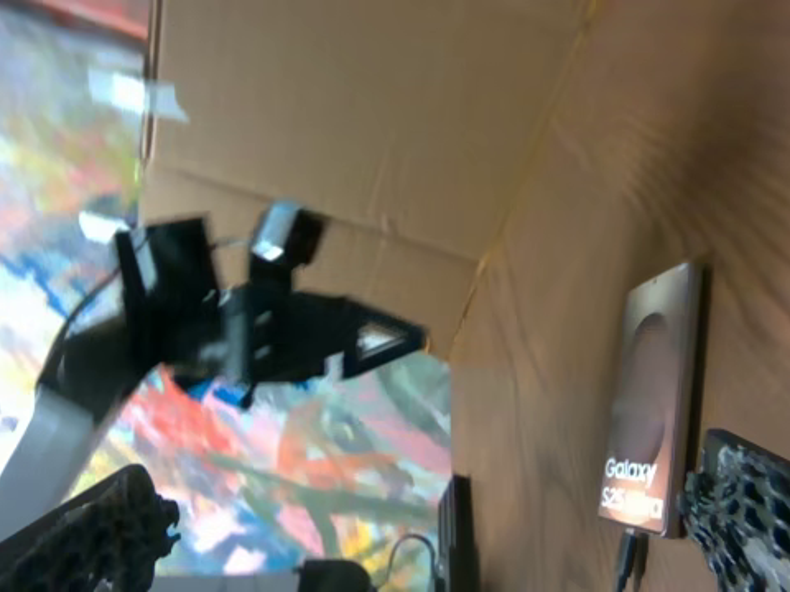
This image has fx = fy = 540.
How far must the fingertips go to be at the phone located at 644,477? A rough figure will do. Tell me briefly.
The gap from the gripper tips to the phone located at 644,477 is around 0.26 m.

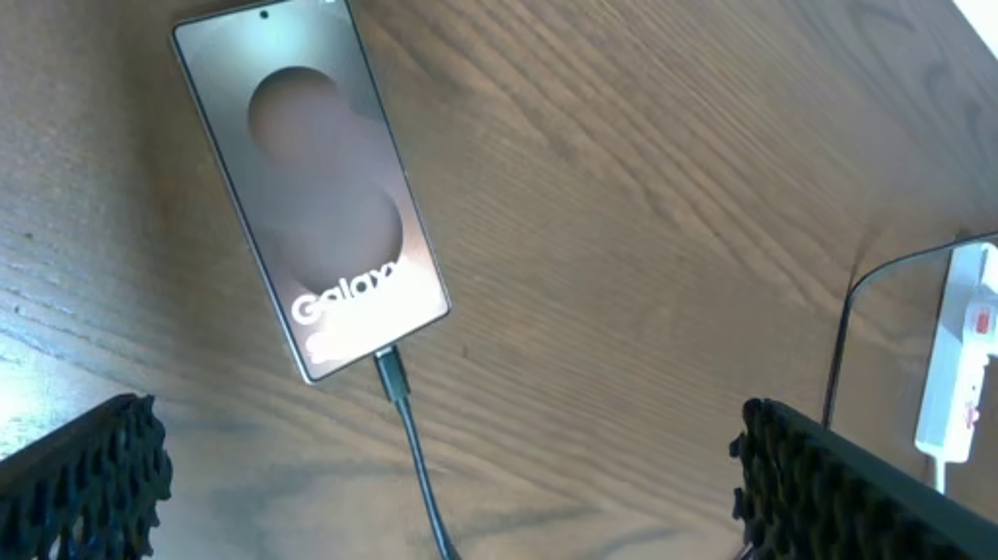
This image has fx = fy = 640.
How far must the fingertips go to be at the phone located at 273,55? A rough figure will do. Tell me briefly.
The gap from the gripper tips to the phone located at 273,55 is around 0.21 m.

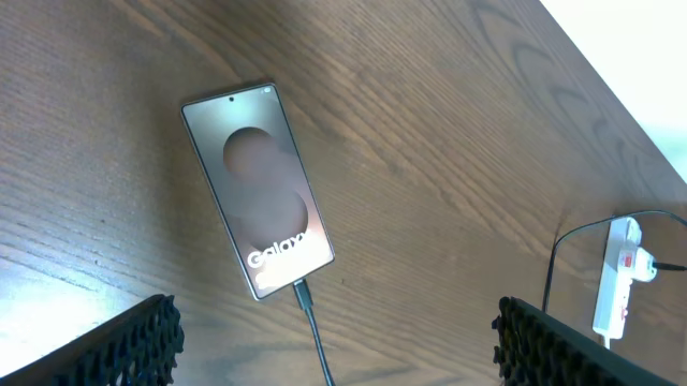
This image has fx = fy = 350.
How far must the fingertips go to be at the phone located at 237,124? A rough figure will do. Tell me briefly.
The gap from the gripper tips to the phone located at 237,124 is around 0.21 m.

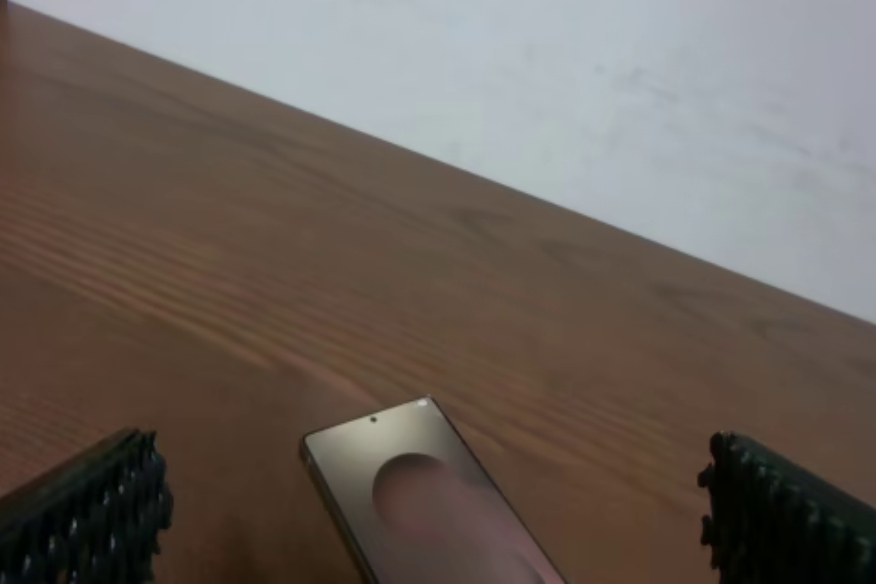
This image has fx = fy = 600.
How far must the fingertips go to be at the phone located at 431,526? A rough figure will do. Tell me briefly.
The gap from the gripper tips to the phone located at 431,526 is around 0.19 m.

